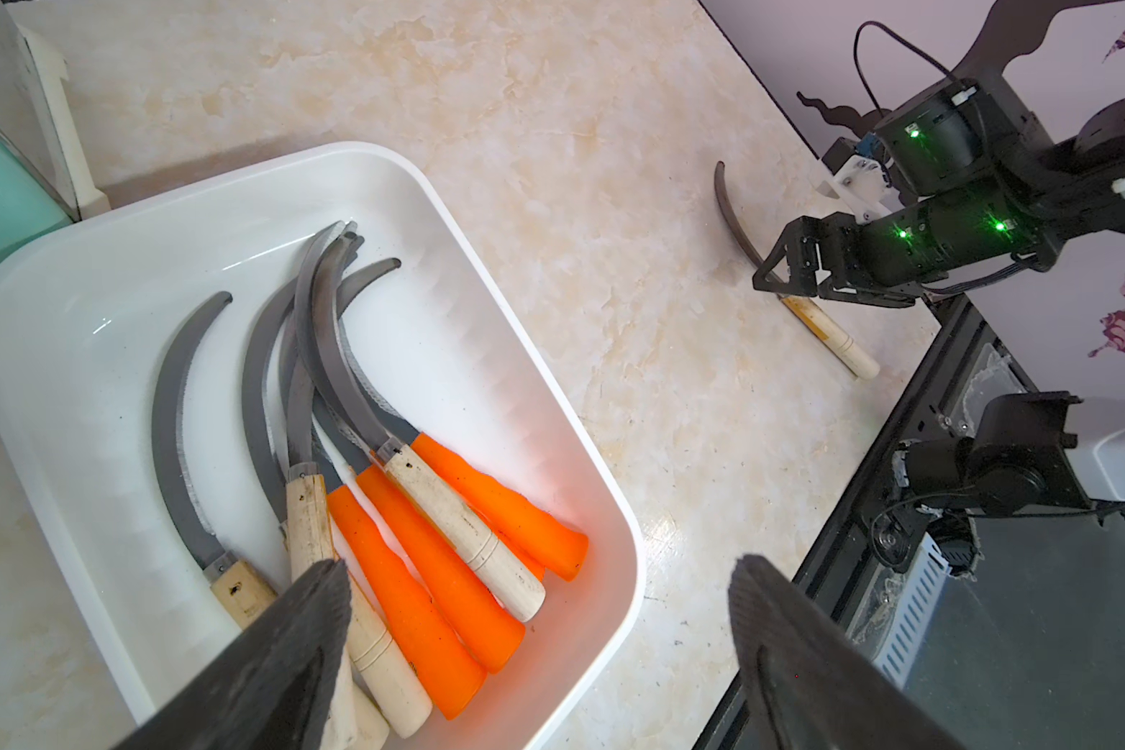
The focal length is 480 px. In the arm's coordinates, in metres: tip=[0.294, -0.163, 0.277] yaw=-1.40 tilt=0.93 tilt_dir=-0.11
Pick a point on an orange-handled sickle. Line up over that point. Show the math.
Orange-handled sickle: at (450, 671)
Spot straight below the gripper: (403, 552)
Offset right in the image ~ 0.032 m
Offset up in the image ~ -0.061 m
Image right, in the arm's axes = (cos(yaw), sin(yaw)) = (cos(-1.40), sin(-1.40)) = (0.170, -0.985)
Image up, in the arm's axes = (-sin(yaw), cos(yaw)) = (0.985, 0.170)
Move = offset right * image right + offset up * image up = 0.032 * (0.170, -0.985) + (-0.061) * (0.985, 0.170) = (-0.055, -0.042) m
Goal = tip + move = (0.294, -0.163) + (-0.055, -0.042) = (0.239, -0.205) m
Distance to move = sqrt((-0.055)**2 + (-0.042)**2) = 0.069 m
Lined up to begin with (within 0.02 m)? 0.069 >= 0.02, so no
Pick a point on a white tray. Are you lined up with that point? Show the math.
White tray: at (80, 309)
Spot straight below the gripper: (403, 552)
Offset right in the image ~ -0.195 m
Offset up in the image ~ 0.121 m
Image right, in the arm's axes = (cos(yaw), sin(yaw)) = (cos(-1.40), sin(-1.40)) = (0.170, -0.985)
Image up, in the arm's axes = (-sin(yaw), cos(yaw)) = (0.985, 0.170)
Move = offset right * image right + offset up * image up = -0.195 * (0.170, -0.985) + 0.121 * (0.985, 0.170) = (0.086, 0.213) m
Goal = tip + move = (0.294, -0.163) + (0.086, 0.213) = (0.380, 0.050) m
Distance to move = sqrt(0.086**2 + 0.213**2) = 0.230 m
Lined up (within 0.02 m)? 0.230 >= 0.02, so no
